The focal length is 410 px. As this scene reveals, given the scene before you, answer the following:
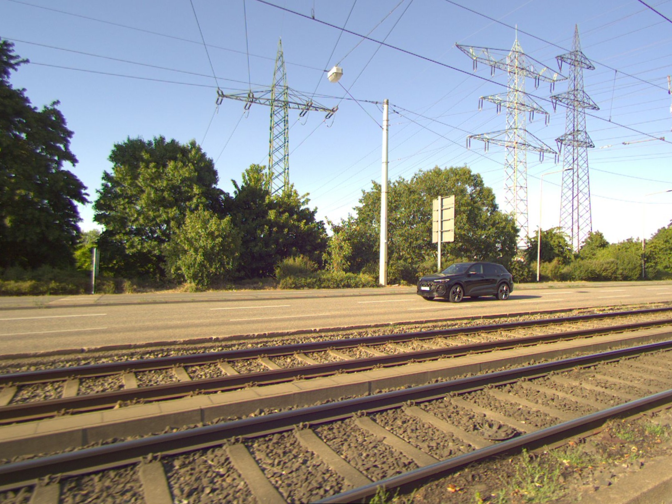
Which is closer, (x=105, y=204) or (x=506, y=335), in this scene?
(x=506, y=335)

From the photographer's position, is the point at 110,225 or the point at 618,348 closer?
the point at 618,348

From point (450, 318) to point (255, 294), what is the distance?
10.4 metres

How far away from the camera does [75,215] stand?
24.5 m

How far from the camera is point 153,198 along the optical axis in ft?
72.4

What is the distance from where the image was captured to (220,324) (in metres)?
9.55

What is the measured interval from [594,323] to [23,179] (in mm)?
24820

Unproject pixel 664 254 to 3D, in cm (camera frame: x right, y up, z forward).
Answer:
(3850, -29, 4768)

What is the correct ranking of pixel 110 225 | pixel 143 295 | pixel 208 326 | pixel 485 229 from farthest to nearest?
1. pixel 485 229
2. pixel 110 225
3. pixel 143 295
4. pixel 208 326

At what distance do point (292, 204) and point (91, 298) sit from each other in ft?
46.5

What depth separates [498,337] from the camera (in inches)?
310

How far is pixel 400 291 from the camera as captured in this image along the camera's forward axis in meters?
22.0

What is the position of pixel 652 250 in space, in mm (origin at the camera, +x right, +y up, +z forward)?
(32495, 124, 41766)

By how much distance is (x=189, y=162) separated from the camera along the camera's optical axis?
24.0m

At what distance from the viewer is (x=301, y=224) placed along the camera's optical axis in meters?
27.1

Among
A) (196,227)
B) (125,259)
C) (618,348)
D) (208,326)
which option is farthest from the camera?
(125,259)

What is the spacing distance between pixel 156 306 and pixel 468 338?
405 inches

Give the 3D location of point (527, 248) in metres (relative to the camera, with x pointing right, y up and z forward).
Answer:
(23.80, 0.42, 50.87)

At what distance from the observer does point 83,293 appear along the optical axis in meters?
17.5

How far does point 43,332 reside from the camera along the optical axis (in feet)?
28.5

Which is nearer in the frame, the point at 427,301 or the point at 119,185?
the point at 427,301

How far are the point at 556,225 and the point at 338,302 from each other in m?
45.0

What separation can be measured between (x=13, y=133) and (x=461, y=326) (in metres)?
25.4
